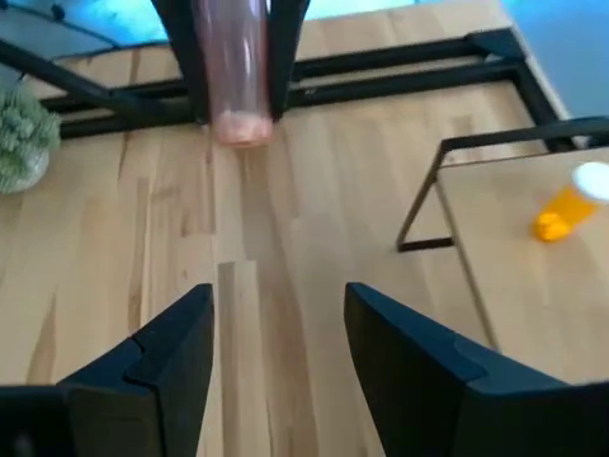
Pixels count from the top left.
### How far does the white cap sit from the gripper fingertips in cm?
23.7 cm

